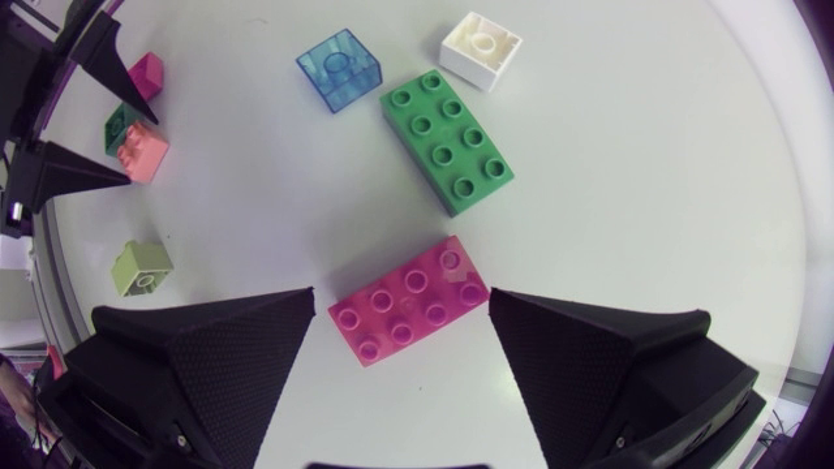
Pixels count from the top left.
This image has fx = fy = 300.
Width of the large red brick seen at <407, 317> greater than 0.5 inches? (yes/no)
yes
Distance, the large red brick seen at <407, 317> to the large green brick seen at <447, 141>? A rough figure will do. Tell me briefly.
Estimated: 3 inches.
what depth is the large red brick seen at <407, 317> at
A rough figure will do. Tell me briefly.
About 5 inches.
